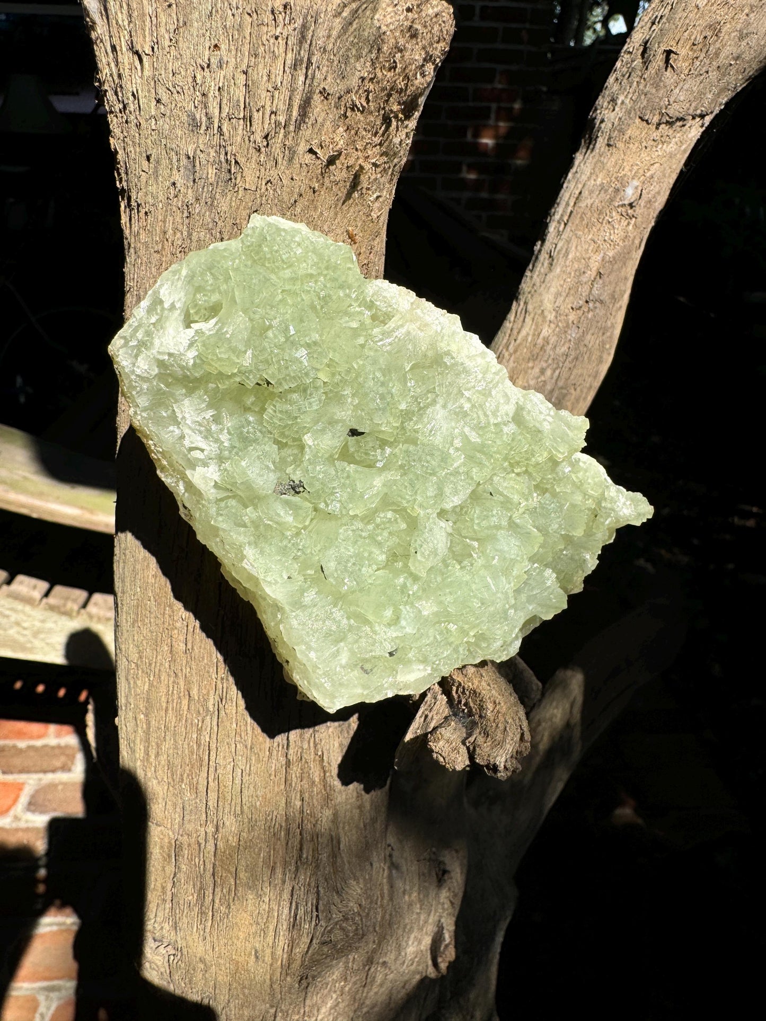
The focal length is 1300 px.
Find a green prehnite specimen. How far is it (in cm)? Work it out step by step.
Location: (360, 464)
Edge pixels: (159, 281), (535, 624)
Size in the image = sqrt((535 - 159)**2 + (624 - 281)**2) = 509 px
Real size ~ 11.8 cm
Distance from the camera = focal length * real size / size in the image = 1300 * 11.8 / 509 = 30.1 cm
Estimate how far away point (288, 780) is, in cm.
33.9
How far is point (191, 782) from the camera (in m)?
0.34
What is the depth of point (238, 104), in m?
0.29
